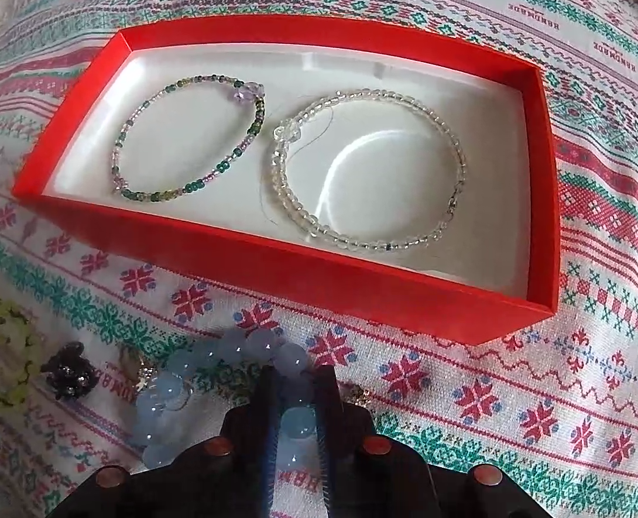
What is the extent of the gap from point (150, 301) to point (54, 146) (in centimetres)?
7.8

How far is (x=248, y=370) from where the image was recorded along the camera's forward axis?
0.124 m

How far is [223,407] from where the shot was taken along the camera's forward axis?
120 mm

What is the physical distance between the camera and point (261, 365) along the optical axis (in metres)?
0.124

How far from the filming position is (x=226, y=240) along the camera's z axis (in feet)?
0.282

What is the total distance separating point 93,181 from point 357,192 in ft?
0.324

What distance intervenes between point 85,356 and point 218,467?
10.1 cm

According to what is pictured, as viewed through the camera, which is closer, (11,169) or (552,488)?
(552,488)

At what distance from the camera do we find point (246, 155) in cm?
11.6

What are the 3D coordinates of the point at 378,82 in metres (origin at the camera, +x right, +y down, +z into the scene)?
(0.022, -0.065, 0.121)

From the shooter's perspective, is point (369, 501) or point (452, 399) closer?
point (369, 501)

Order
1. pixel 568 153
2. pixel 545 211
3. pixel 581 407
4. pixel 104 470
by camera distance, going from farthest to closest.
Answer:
pixel 568 153 → pixel 581 407 → pixel 545 211 → pixel 104 470

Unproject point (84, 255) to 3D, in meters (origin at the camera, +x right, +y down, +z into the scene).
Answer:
(-0.110, -0.003, 0.144)

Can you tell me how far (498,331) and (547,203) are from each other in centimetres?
4.0

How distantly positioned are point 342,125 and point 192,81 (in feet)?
0.211

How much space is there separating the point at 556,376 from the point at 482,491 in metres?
0.077

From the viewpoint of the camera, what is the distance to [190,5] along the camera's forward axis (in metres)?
0.188

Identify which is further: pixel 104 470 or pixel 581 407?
pixel 581 407

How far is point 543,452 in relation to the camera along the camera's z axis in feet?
0.344

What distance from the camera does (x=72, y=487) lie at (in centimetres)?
10.5

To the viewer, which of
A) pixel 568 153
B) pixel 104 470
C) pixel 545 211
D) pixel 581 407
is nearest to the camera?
pixel 104 470

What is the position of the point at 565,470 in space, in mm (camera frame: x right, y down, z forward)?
(102, 82, 102)

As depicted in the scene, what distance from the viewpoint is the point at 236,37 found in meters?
0.127
